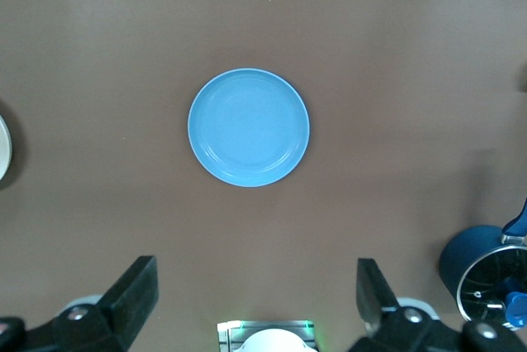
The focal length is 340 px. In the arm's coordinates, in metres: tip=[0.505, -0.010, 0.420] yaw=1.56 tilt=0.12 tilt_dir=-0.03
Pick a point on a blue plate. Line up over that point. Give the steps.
Blue plate: pixel (248, 123)
Spot straight below the gripper: (274, 120)
Offset right in the image: about -0.043 m
Offset up in the image: about -0.004 m
Image right, in the arm's axes = (cos(yaw), sin(yaw)) = (cos(1.56), sin(1.56)) = (0.011, 1.000)
Image up, in the arm's axes = (-sin(yaw), cos(yaw)) = (-1.000, 0.011)
Move = offset right * image right + offset up * image up = -0.043 * (0.011, 1.000) + (-0.004) * (-1.000, 0.011) = (0.004, -0.043) m
Target = tip + move = (0.505, -0.010) + (0.004, -0.043) = (0.509, -0.053) m
Distance to move = sqrt(0.004^2 + (-0.043)^2) = 0.043 m
Lined up already (within 0.02 m)? 0.043 >= 0.02, so no
